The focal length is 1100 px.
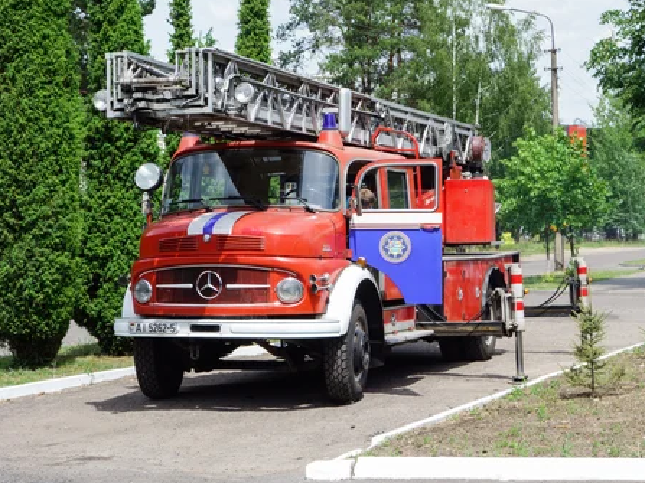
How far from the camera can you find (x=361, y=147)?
1252 centimetres

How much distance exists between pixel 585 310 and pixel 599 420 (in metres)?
1.82

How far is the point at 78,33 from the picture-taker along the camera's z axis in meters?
38.5

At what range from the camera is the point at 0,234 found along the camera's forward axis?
12.9m

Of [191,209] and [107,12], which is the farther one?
[107,12]

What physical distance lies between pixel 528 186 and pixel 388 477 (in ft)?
95.3

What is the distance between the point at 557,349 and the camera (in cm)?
1568

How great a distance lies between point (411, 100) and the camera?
6133cm

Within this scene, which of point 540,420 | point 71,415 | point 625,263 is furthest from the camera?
point 625,263

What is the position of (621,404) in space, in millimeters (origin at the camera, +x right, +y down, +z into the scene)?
(2591, 1414, 9567)

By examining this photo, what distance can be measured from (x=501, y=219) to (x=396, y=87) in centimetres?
2369

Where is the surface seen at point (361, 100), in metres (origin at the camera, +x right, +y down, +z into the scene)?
(0.48, -1.73, 13.51)

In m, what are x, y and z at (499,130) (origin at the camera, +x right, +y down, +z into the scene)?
(9.52, -5.96, 59.14)

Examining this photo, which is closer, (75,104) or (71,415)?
(71,415)

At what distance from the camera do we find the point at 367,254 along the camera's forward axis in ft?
37.3

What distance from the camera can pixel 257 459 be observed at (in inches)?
320

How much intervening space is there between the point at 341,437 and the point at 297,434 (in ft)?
1.46

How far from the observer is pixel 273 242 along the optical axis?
1019 cm

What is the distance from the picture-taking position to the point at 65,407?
36.2 ft

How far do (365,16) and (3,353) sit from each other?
48725 millimetres

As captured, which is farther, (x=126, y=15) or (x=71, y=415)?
(x=126, y=15)

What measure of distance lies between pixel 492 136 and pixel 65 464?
5290 cm

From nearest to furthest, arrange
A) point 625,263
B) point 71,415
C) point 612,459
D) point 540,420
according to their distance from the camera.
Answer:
point 612,459
point 540,420
point 71,415
point 625,263
